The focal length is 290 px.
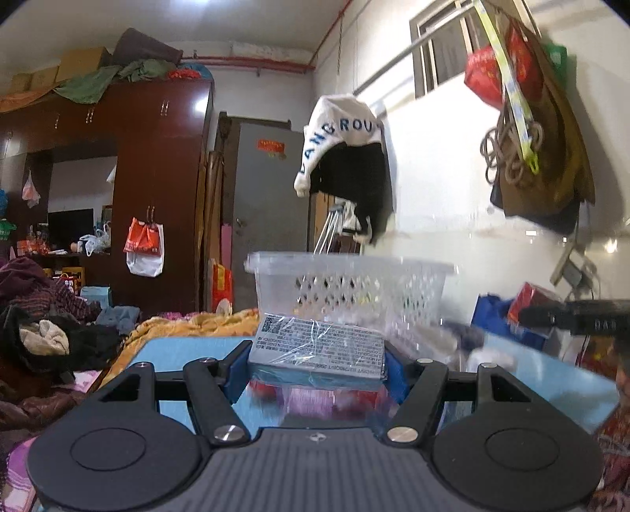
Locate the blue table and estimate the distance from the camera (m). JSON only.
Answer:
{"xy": [189, 351], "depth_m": 0.365}

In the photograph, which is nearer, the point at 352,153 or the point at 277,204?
the point at 352,153

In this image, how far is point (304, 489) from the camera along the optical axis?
4.5 centimetres

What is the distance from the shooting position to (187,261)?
2272mm

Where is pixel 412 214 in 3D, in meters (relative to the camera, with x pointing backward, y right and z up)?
(-1.297, 0.456, 0.305)

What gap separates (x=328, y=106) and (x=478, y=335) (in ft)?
4.758

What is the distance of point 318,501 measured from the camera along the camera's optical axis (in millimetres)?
42

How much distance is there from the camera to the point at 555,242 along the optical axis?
0.609 metres

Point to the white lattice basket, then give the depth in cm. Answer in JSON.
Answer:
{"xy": [351, 286], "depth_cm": 34.2}

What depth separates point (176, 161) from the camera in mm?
2120

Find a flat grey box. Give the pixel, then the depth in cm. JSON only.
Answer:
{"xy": [319, 349], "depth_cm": 12.8}

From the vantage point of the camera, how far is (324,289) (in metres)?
0.335

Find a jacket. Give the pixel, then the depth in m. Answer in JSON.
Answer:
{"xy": [347, 169], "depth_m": 1.429}

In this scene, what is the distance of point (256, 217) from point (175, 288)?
1012 millimetres

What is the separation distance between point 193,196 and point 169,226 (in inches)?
12.35

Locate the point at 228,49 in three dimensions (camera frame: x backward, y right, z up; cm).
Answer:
(-237.5, -95.2, 251.7)

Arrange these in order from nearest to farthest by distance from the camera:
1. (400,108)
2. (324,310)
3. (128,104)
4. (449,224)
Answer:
(324,310), (449,224), (400,108), (128,104)

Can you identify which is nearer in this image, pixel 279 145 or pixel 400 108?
pixel 400 108

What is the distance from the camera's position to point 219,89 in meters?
2.562

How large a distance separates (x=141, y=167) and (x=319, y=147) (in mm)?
1669

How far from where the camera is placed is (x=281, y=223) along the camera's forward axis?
9.213 ft
